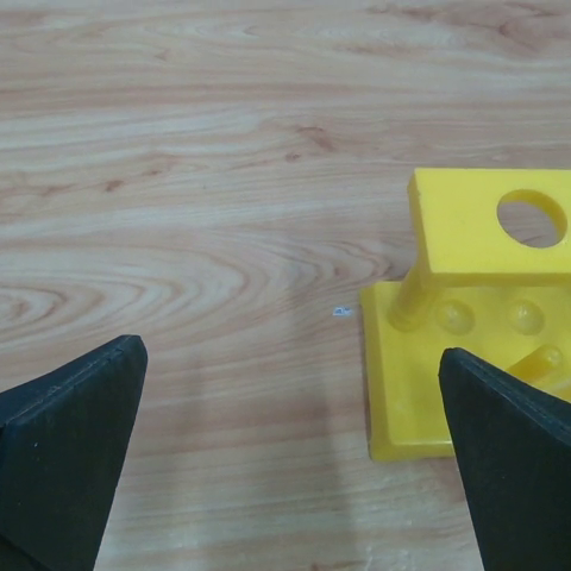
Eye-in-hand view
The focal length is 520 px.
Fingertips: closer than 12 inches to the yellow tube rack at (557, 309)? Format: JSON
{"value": true}
